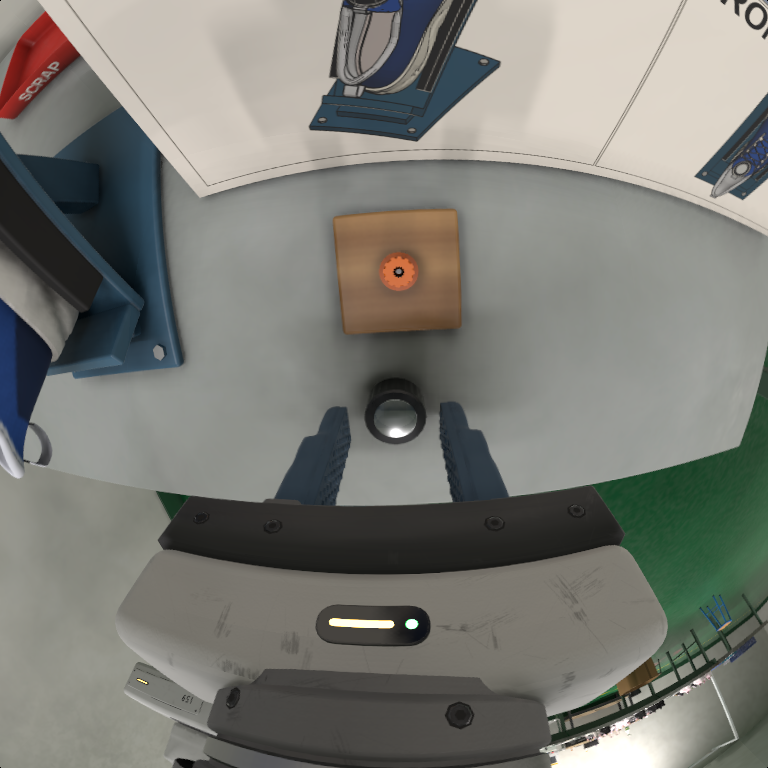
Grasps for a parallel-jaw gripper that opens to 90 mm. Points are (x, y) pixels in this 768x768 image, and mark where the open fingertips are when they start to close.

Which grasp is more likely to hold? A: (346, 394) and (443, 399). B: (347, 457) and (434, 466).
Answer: A

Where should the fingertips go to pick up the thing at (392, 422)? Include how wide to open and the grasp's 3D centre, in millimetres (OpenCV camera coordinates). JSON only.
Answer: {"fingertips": [[346, 404], [442, 407]], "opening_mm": 53, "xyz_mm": [6, 12, 179]}

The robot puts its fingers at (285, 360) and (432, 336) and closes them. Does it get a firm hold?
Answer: No

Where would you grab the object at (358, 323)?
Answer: [[318, 277], [478, 268]]

